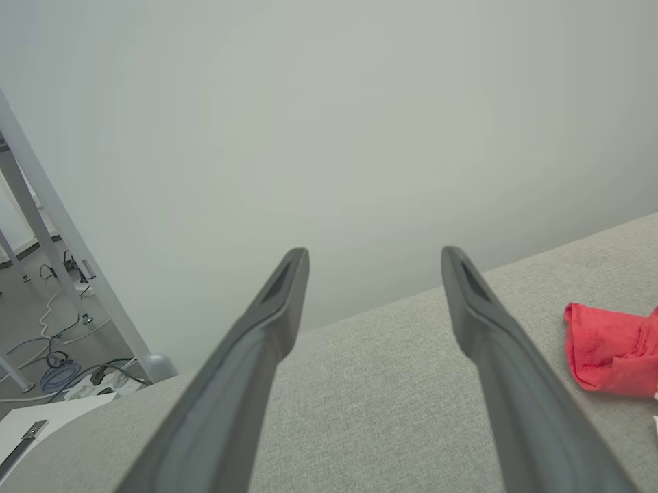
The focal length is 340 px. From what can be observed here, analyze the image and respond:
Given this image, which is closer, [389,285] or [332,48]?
[332,48]

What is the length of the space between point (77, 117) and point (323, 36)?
36.3 centimetres

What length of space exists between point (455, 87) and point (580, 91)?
255 millimetres

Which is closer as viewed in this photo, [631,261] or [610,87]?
[631,261]

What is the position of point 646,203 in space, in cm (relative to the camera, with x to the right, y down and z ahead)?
(73.2, -9.8, 68.5)

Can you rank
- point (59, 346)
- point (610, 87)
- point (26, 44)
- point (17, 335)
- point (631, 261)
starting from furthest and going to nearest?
point (17, 335) → point (59, 346) → point (610, 87) → point (26, 44) → point (631, 261)

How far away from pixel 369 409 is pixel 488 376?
0.239 metres

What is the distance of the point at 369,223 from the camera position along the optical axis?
60.7cm

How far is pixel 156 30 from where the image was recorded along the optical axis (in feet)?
1.468

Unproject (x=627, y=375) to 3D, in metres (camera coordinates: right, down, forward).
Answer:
(0.213, 0.093, 0.216)

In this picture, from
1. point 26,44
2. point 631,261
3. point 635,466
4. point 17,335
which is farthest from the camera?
point 17,335

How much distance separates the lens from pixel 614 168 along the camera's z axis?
634mm

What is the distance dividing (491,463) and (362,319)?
0.219 metres

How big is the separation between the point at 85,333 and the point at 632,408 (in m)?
1.623

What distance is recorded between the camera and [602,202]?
2.180 ft

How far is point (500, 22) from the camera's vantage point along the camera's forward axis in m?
0.492

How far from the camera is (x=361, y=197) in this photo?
585mm

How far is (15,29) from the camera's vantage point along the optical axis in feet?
1.399

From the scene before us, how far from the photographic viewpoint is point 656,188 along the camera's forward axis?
672 mm

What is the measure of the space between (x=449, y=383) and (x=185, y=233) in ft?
1.531

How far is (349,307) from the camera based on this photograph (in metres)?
0.675

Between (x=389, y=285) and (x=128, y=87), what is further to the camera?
(x=389, y=285)

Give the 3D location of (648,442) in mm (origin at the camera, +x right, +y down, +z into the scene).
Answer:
(209, 130, 195)
